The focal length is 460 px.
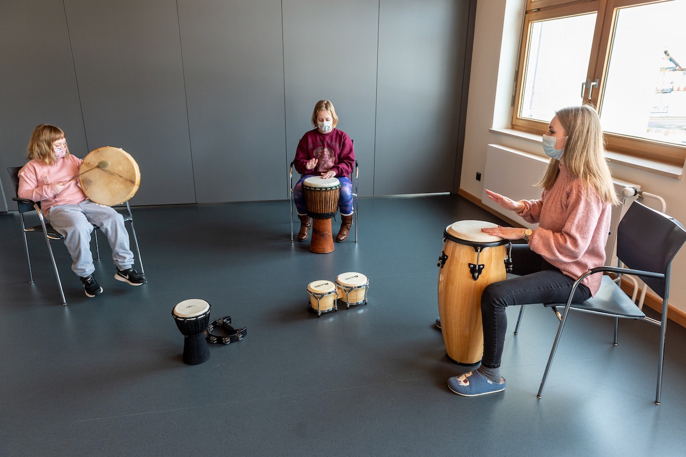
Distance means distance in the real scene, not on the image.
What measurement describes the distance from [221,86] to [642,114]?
355 cm

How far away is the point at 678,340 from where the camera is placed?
2393 mm

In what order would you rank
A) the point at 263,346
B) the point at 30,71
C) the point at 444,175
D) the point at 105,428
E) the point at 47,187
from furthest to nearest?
the point at 444,175 > the point at 30,71 > the point at 47,187 > the point at 263,346 > the point at 105,428

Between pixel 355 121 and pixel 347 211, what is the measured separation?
1410 millimetres

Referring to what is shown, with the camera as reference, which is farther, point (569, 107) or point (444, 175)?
point (444, 175)

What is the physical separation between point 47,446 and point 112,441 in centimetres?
23

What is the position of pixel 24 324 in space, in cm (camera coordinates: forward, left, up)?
(255, 177, -53)

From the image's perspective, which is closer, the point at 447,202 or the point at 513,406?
the point at 513,406

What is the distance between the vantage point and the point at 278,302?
2799 mm

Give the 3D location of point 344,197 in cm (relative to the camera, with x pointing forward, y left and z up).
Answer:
(371, -1, 25)

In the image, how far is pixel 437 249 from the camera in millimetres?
3621

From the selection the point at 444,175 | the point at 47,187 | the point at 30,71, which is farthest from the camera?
the point at 444,175

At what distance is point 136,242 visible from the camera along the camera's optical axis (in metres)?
3.00

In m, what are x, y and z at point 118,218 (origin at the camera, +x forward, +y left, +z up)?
(2.94, 1.44, 0.07)

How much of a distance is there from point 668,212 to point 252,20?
372cm

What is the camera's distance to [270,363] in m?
2.21

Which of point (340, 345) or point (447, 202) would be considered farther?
point (447, 202)

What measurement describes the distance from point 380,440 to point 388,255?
1887mm

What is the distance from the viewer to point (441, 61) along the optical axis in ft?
15.8

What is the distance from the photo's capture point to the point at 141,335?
2447 mm

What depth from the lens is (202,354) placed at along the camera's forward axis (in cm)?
221

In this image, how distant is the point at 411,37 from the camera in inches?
184

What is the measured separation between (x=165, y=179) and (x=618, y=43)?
410cm
